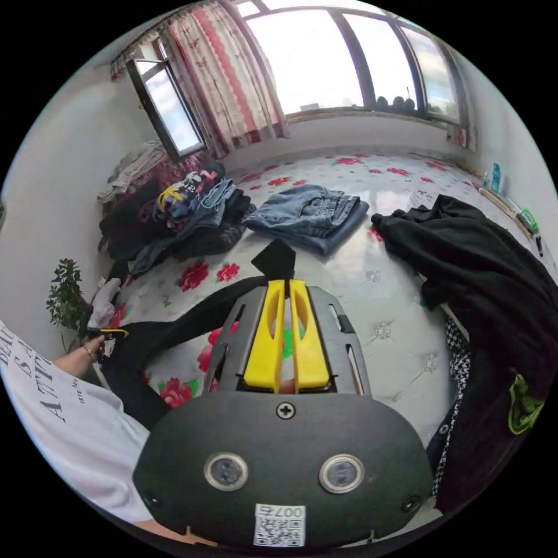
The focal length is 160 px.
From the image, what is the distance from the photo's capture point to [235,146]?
118.1 cm

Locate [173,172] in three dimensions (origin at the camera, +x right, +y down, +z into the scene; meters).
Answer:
(-0.910, -0.971, 1.056)

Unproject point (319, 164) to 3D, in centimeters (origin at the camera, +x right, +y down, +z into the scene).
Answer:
(29.8, -83.8, 95.4)

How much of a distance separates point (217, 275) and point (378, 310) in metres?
0.45

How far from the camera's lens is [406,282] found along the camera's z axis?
0.30 meters

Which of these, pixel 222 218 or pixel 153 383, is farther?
pixel 222 218

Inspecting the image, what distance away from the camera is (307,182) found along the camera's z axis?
2.572ft

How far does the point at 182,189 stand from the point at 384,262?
601 mm

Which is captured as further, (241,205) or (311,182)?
(311,182)

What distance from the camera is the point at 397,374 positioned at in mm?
209

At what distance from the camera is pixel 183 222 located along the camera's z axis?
1.491ft

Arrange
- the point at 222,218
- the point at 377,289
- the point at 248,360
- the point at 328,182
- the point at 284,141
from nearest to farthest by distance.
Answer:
the point at 248,360
the point at 377,289
the point at 222,218
the point at 328,182
the point at 284,141

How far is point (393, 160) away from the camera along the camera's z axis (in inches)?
31.92

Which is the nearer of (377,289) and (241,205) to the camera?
(377,289)

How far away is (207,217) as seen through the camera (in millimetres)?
483

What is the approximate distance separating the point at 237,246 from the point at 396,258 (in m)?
0.50

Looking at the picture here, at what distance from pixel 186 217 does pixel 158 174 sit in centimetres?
109.4

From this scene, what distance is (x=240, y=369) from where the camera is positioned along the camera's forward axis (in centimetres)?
6.2

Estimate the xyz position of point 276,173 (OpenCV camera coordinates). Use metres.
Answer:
(-0.010, -0.798, 1.030)

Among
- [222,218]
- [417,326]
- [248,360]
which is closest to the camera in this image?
[248,360]

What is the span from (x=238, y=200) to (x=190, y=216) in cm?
21.4

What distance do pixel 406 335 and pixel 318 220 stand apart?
1.121ft

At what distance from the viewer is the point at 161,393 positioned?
29.7 centimetres
